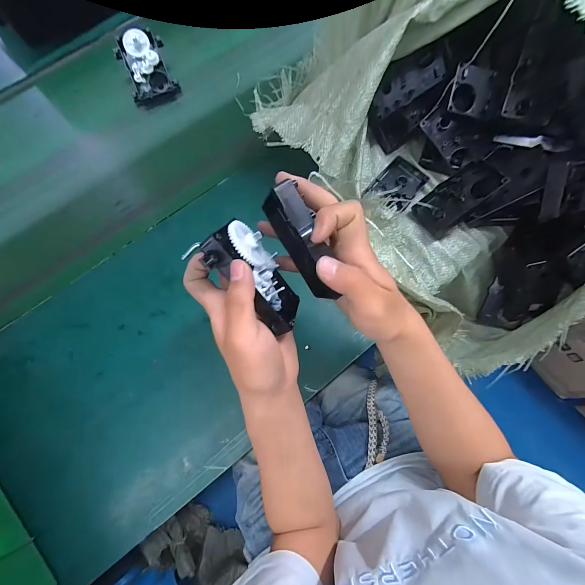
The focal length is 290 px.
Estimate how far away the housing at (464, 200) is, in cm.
40.3
